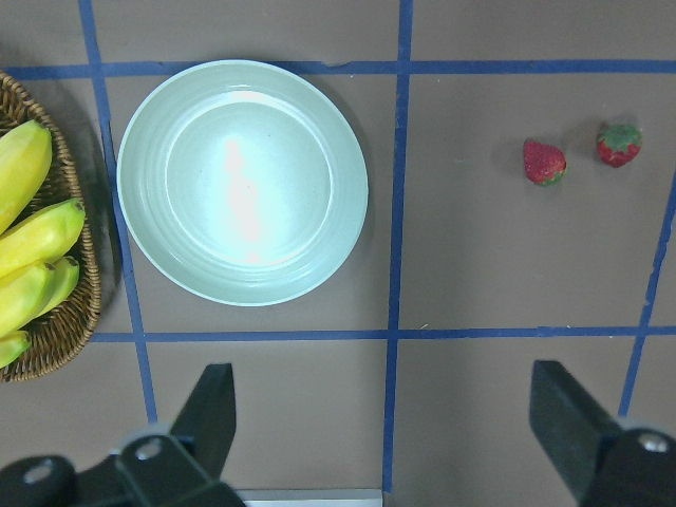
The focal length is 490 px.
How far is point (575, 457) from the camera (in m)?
0.116
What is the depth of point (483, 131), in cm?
40.3
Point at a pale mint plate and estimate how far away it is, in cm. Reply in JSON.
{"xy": [243, 185], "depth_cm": 40.8}
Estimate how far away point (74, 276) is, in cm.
39.3
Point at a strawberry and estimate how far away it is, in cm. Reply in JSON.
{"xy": [543, 158], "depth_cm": 38.8}
